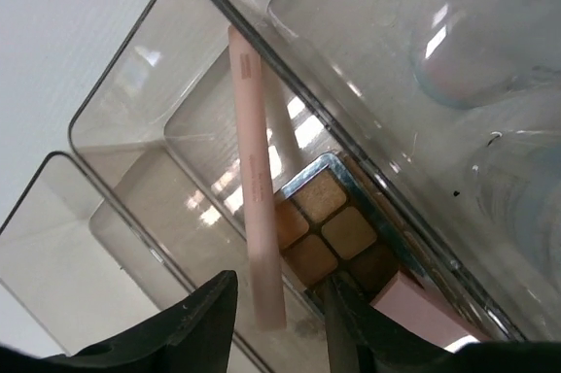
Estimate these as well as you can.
<question>Ranking the brown eyeshadow palette near (333, 230) and the bottle near (554, 217) by distance from the camera, which comes out farther?</question>
<answer>brown eyeshadow palette</answer>
<question>What length does the pink stick near (256, 192) have? (Unit: centimetres) Number only.</question>
<answer>11.7</answer>
<question>Estimate the pink stick near (256, 192)'s real width, not how big it looks in the image. (Unit: centimetres) Number only.</question>
<answer>1.1</answer>
<question>What distance separates the bottle near (554, 217) from the brown eyeshadow palette near (333, 230)? (Unit: centimetres) Number only.</question>
<answer>8.9</answer>
